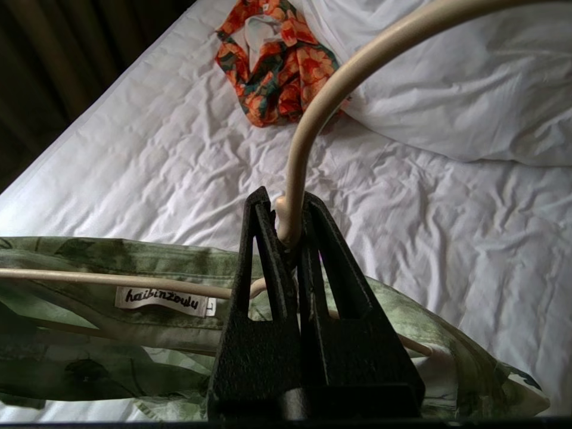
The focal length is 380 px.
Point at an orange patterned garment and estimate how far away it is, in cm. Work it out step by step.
Position in the image: (277, 64)
Opposite edges: (234, 88), (308, 28)
Span in pixels = sqrt((308 - 234)^2 + (88 - 28)^2) = 95 px
Actual span: about 22.2 cm
Depth = focal length * actual span / span in pixels = 380 * 22.2 / 95 = 88.8 cm
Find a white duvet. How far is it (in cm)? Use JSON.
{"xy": [484, 234], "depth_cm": 76.3}
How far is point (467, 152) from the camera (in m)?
0.810
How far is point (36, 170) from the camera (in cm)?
87.7
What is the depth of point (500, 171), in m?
0.823
